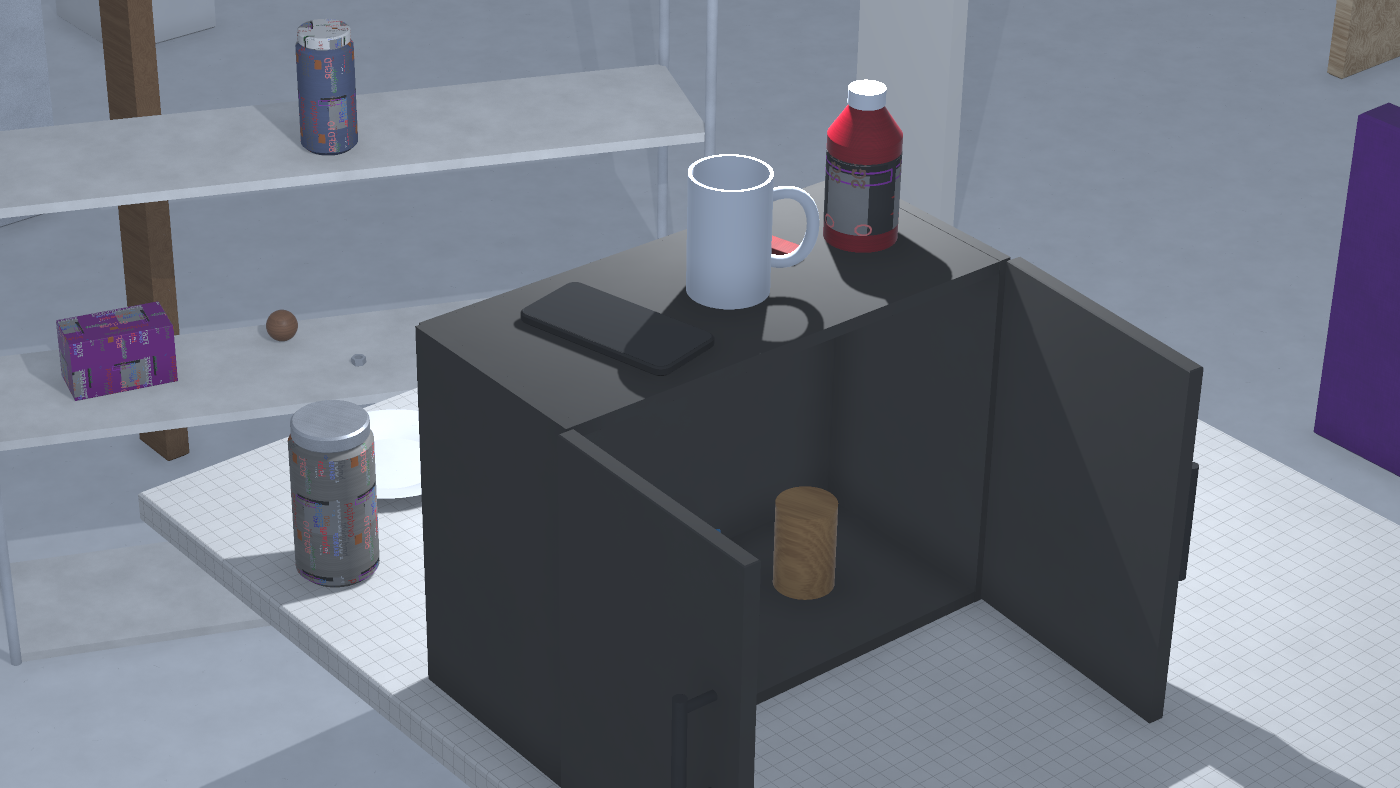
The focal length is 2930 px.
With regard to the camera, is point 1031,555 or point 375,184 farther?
point 375,184

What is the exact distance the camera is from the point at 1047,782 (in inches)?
89.65

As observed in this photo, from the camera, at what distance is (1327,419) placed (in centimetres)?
410.5

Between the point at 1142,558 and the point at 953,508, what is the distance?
22.9cm

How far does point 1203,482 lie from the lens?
8.742 feet

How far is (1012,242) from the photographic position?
4.634 meters

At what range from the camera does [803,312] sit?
224.8cm

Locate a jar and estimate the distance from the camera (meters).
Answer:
(333, 493), 2.441 meters

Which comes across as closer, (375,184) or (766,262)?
(766,262)

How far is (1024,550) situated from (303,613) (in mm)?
605

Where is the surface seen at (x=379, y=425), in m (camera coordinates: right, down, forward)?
(-0.296, 0.029, 2.707)

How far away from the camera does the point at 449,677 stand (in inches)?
92.61

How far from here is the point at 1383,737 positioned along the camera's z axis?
7.659 ft

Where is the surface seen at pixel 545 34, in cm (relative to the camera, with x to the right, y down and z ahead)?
(-28.1, -65.3, 532.0)

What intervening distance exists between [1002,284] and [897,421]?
206 mm

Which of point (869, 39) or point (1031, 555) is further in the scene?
point (869, 39)

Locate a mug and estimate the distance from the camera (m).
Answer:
(737, 230), 2.217 m

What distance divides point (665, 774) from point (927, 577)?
1.526 ft

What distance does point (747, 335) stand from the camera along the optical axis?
7.267 feet
